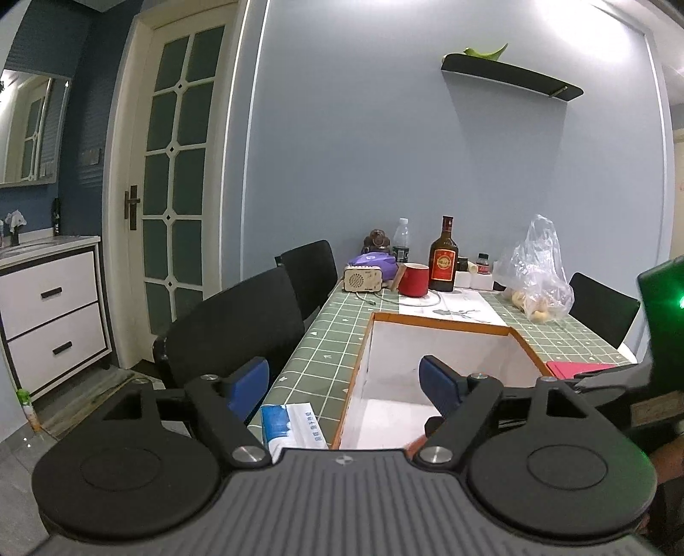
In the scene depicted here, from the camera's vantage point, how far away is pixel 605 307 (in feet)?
2.489

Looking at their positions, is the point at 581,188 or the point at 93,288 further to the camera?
the point at 93,288

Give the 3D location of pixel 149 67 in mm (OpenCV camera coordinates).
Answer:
(-1116, -1281, 1248)

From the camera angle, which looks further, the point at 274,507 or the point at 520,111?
the point at 520,111

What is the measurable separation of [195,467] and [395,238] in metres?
1.172

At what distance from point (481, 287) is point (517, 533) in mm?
1185

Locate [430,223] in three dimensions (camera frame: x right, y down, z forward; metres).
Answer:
(0.331, -0.258, 1.185)

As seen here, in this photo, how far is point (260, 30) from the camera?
104.4 cm

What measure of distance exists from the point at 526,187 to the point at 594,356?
78.6cm

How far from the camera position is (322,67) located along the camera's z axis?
107.5cm

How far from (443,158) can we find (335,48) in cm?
64.6

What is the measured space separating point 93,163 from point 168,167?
1.750 ft

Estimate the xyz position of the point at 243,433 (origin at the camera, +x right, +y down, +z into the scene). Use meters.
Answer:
(-0.025, 0.035, 0.071)

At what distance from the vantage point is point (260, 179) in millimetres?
1228

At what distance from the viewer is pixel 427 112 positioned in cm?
107.8

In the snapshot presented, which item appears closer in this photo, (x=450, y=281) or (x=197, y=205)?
(x=450, y=281)

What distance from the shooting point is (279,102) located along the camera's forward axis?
113.5 cm

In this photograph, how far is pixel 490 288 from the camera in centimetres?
111.3

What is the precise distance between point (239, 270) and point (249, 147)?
20.88 inches

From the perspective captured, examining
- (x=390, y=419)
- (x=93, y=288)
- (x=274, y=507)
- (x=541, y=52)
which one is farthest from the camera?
(x=93, y=288)

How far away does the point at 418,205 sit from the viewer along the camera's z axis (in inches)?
46.22

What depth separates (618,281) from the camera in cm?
112.7

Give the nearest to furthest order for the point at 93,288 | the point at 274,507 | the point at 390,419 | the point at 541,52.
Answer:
1. the point at 274,507
2. the point at 390,419
3. the point at 541,52
4. the point at 93,288
